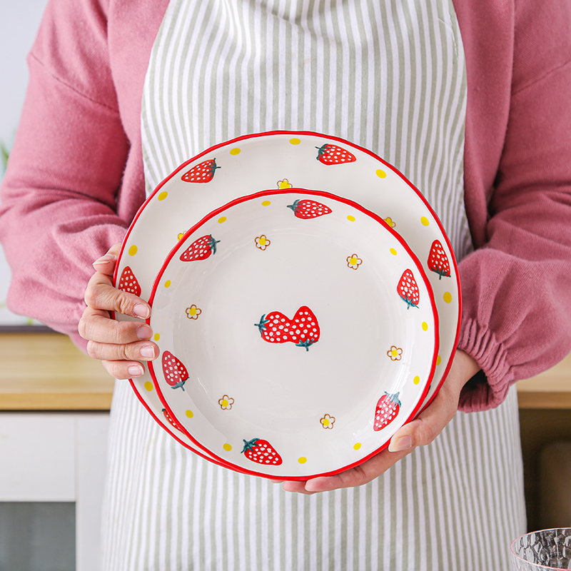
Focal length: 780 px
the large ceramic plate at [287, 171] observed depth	0.582 m
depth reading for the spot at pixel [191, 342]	0.597 m
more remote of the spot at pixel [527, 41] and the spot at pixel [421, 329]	The spot at pixel [527, 41]
